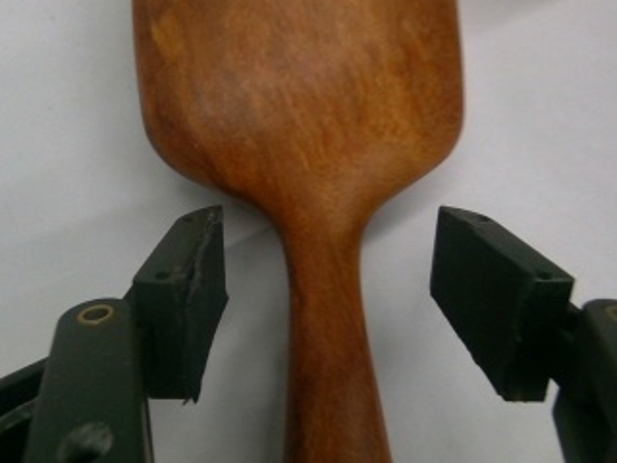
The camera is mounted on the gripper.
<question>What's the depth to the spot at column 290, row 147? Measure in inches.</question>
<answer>About 3.3 inches.</answer>
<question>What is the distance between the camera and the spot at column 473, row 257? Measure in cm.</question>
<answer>The spot at column 473, row 257 sits about 8.5 centimeters away.</answer>
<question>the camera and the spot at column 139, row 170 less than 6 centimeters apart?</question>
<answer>No.</answer>
